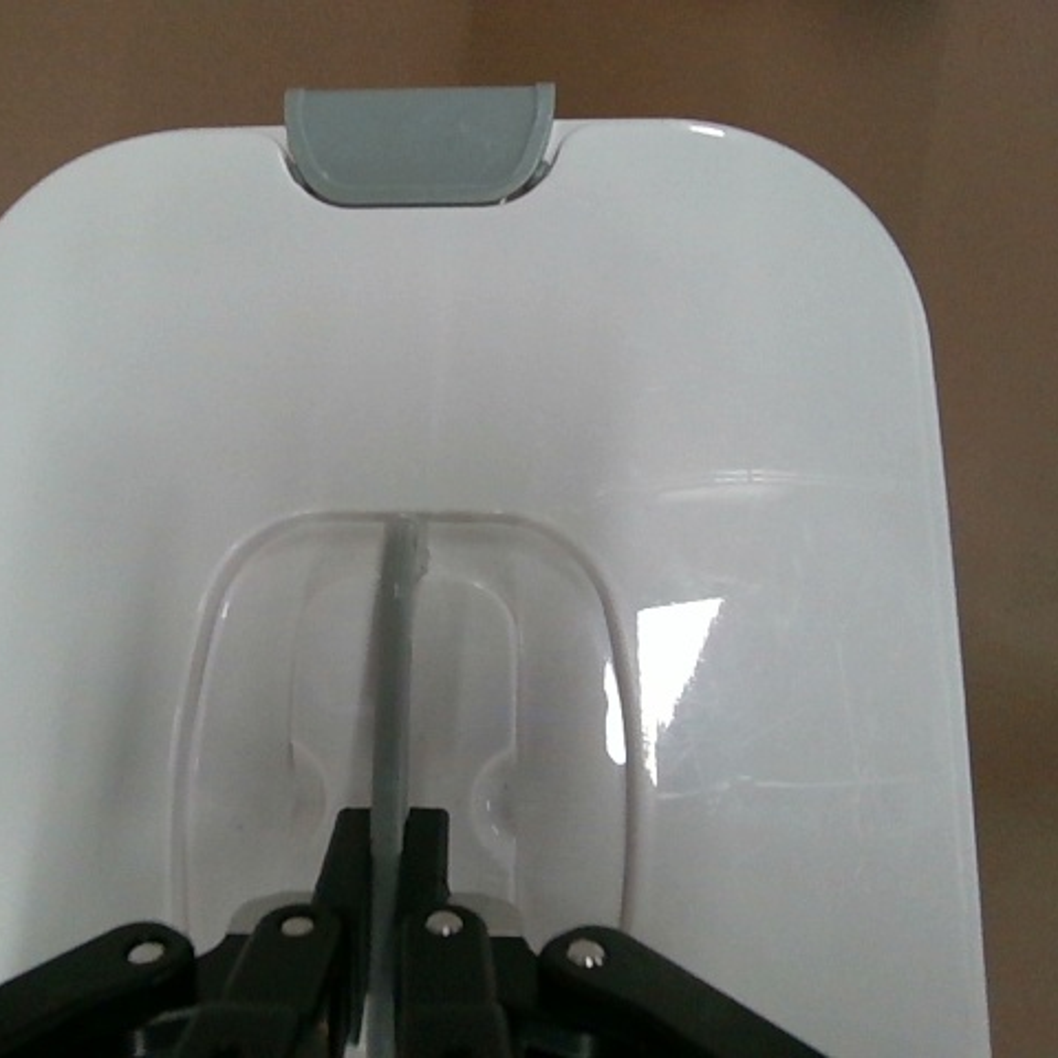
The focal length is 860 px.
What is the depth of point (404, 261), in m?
0.20
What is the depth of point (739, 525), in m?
0.18
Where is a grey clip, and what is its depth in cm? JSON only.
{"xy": [404, 144], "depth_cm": 19.3}
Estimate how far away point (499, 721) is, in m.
0.19
